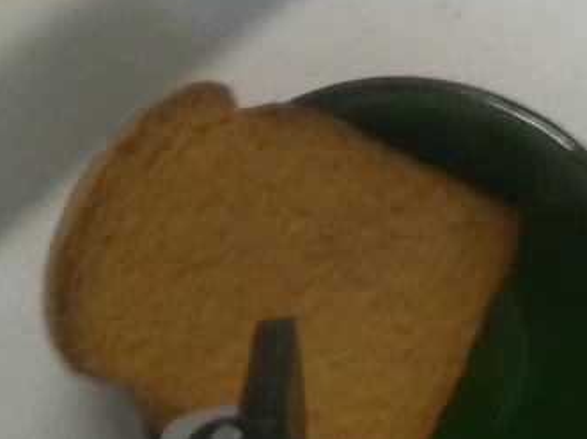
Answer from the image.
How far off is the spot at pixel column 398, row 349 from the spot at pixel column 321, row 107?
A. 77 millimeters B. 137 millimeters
A.
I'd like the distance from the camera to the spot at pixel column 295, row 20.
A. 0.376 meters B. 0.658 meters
A.
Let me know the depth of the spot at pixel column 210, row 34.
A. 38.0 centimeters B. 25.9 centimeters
A.
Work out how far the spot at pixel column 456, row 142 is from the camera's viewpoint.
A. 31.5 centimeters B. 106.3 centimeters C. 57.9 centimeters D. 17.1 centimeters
A.
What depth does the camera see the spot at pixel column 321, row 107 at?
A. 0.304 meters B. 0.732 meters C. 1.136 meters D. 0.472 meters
A.
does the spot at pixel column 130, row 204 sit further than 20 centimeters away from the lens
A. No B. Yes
B.
